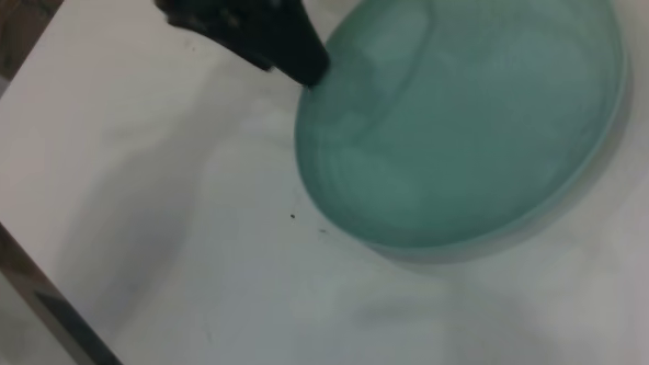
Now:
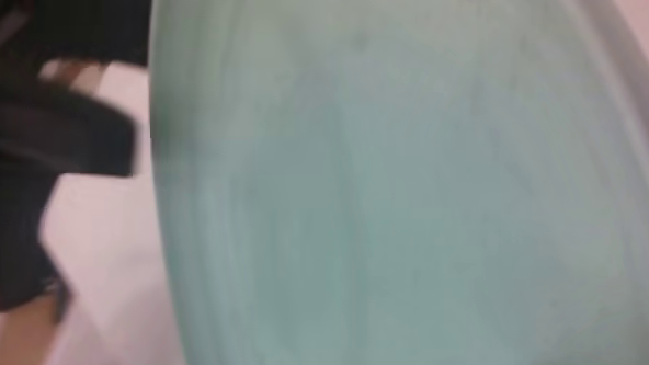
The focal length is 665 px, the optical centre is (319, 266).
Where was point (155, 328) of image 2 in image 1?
[112, 255]
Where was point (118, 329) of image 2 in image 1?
[63, 259]
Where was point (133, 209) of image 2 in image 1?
[90, 138]
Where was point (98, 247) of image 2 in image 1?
[40, 177]
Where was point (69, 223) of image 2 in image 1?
[2, 154]
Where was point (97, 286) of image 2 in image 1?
[35, 217]
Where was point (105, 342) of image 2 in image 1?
[44, 273]
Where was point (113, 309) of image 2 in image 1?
[56, 239]
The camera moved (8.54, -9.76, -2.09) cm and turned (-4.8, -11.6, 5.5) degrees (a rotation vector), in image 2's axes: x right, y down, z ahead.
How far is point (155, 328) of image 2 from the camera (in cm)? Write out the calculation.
In image 1: (112, 255)
Lens distortion: small
Without the rotation = (112, 255) rotated by (4.8, 11.6, -5.5) degrees = (249, 213)
Shift in y = 213 - 328 = -115 px
Pixels from centre = 213 - 266 = -53 px
Depth = (focal length * move down - pixels from centre * move ahead) / shift = (665 * (-9.76) - (-53) * (-2.09)) / (-115) = (-6490.4 - 110.77) / (-115) = -6601.17 / (-115) = 57.4 cm
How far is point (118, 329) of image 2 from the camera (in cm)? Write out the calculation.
In image 1: (63, 259)
Lens distortion: small
Without the rotation = (63, 259) rotated by (4.8, 11.6, -5.5) degrees = (206, 222)
Shift in y = 222 - 329 = -107 px
Pixels from centre = 222 - 266 = -44 px
Depth = (focal length * move down - pixels from centre * move ahead) / shift = (665 * (-9.76) - (-44) * (-2.09)) / (-107) = (-6490.4 - 91.96) / (-107) = -6582.36 / (-107) = 61.5 cm
